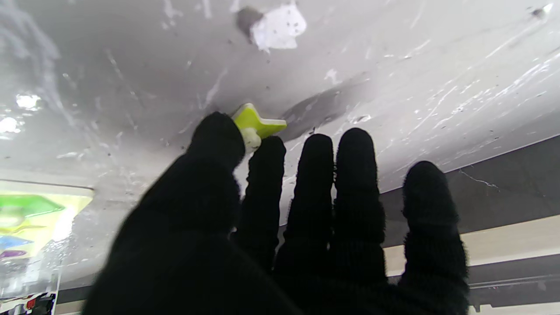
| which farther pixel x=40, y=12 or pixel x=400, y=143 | pixel x=400, y=143 |
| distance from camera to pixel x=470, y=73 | 12.8 centimetres |
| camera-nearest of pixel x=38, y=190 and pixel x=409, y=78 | pixel x=409, y=78 |
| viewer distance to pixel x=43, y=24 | 6.4 centimetres |
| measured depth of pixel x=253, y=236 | 11.5 centimetres |
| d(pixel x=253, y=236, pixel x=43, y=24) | 10.4 centimetres |
